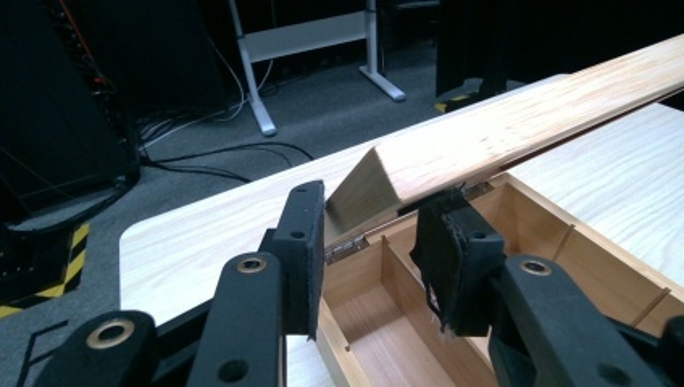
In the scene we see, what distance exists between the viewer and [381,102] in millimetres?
2002

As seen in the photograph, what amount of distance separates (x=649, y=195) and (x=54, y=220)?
183.5cm

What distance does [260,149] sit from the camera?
1728 millimetres

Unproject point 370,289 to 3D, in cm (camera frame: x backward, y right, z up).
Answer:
(-32.9, 2.6, -9.0)

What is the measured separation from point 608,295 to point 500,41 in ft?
5.03

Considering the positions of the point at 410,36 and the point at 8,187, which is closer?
the point at 8,187

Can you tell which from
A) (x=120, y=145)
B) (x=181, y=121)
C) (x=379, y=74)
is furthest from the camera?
(x=379, y=74)

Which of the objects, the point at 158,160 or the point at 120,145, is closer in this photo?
the point at 120,145

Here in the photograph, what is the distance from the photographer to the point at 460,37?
1.58 m

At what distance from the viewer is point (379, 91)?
2.11 metres

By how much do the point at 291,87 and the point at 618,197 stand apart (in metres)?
2.07

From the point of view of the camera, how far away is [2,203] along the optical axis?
1.33 metres

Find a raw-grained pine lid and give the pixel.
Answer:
[517,128]

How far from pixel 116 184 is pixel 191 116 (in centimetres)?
66.0

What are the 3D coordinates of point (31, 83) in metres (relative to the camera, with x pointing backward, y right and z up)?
(-1.216, -1.087, 0.388)

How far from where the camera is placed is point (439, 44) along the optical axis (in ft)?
5.34

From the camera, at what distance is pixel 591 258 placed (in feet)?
0.90

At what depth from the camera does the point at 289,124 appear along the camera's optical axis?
6.196 feet
